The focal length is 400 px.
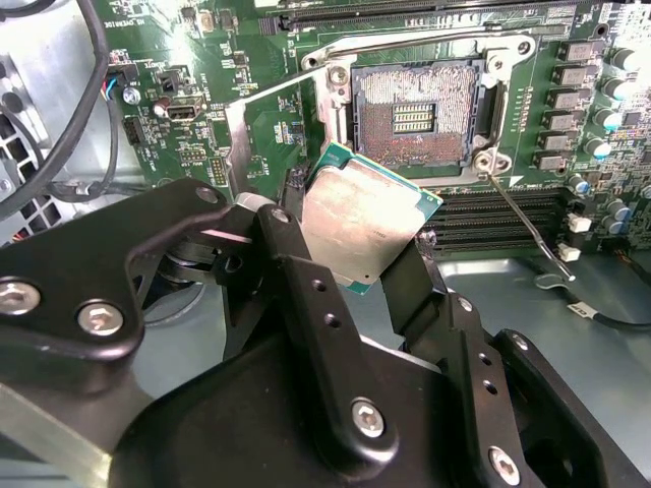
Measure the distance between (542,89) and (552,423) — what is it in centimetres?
15.6

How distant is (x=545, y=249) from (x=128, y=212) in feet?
0.715

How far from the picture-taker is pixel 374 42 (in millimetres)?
174

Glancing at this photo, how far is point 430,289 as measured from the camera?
0.127m

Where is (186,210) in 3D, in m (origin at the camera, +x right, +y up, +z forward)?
(-0.034, 0.007, 0.100)

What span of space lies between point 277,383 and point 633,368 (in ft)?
0.626

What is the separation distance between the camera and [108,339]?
6.2 centimetres

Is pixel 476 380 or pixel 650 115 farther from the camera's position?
pixel 650 115

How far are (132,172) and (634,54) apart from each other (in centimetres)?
25.5

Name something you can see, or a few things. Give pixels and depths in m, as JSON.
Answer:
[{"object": "cpu", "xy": [366, 218], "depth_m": 0.145}]

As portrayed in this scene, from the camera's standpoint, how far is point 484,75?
18.1 centimetres

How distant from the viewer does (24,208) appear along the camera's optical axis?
0.213 metres

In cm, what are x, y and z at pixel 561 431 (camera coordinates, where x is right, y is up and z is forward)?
(5.3, -4.3, 8.9)

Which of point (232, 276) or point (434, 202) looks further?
point (434, 202)

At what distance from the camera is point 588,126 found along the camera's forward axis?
196mm

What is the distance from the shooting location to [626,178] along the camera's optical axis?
0.696 ft

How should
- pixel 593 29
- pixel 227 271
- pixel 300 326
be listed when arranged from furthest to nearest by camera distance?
pixel 593 29 > pixel 227 271 > pixel 300 326

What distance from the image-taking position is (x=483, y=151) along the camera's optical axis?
0.660ft
